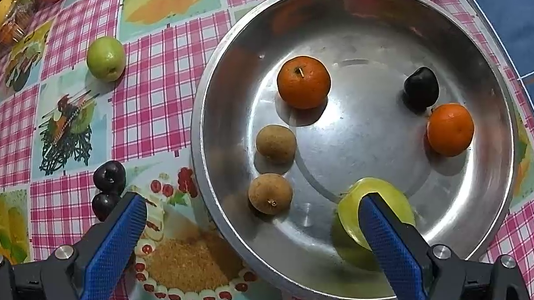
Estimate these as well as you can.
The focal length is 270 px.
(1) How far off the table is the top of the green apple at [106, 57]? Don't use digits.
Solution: Thirty-three millimetres
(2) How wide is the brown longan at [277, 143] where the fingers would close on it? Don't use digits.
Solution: Twenty-five millimetres
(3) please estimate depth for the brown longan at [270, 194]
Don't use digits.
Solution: One hundred fifty-five millimetres
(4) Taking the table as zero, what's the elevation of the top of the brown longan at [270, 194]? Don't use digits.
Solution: Twenty-three millimetres
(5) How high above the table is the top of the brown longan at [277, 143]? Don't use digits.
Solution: Twenty-two millimetres
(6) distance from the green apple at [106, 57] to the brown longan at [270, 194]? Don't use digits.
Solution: One hundred seventy-six millimetres
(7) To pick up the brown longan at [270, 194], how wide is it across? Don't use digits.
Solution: Twenty-six millimetres
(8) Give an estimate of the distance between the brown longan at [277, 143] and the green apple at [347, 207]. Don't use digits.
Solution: Fifty-eight millimetres
